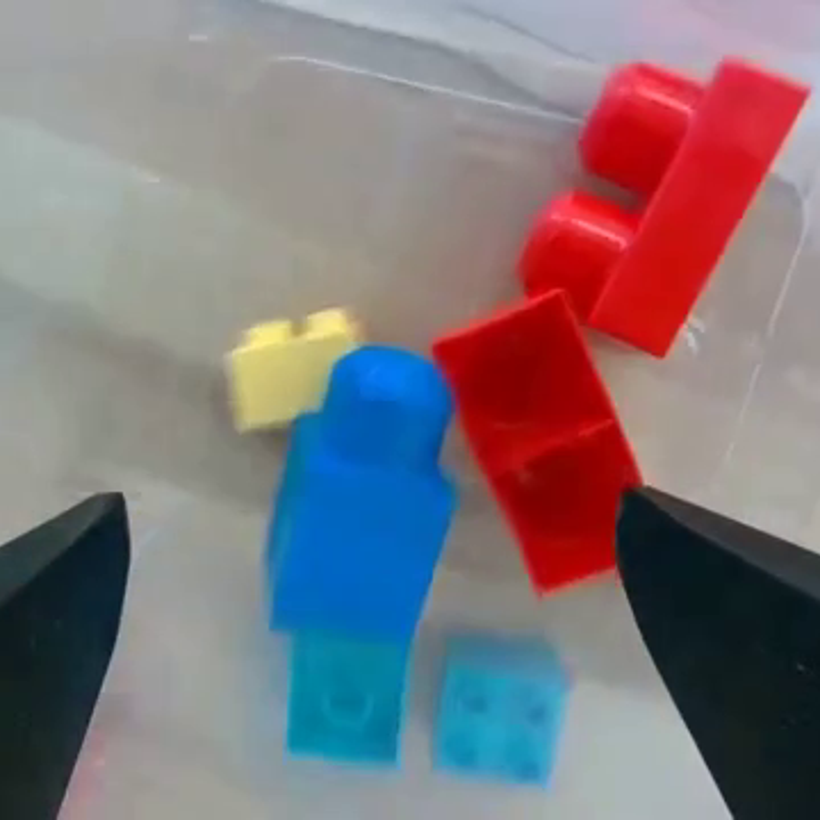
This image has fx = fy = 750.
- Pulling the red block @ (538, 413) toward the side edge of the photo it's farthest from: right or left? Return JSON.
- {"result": "left"}
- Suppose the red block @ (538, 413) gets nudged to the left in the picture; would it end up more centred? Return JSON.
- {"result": "yes"}
